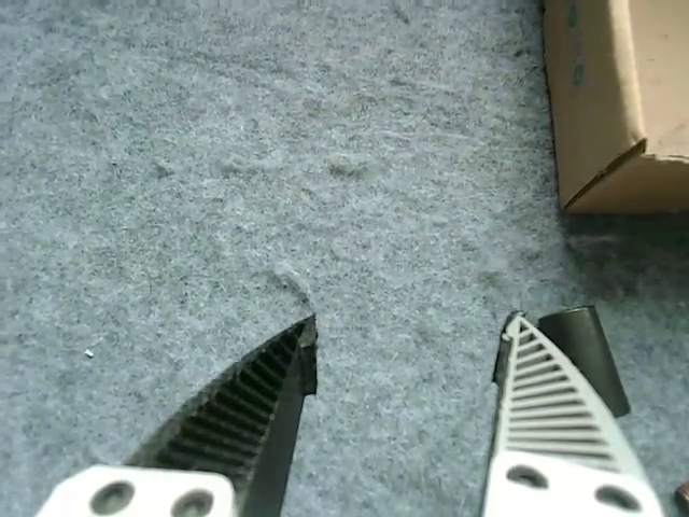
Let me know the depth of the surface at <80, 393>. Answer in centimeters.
It's about 16.9 centimeters away.
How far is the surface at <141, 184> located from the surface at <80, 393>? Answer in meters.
They're about 0.079 meters apart.
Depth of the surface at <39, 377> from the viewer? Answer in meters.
Roughly 0.171 meters.
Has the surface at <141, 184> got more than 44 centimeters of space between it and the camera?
No
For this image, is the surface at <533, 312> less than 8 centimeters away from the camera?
No
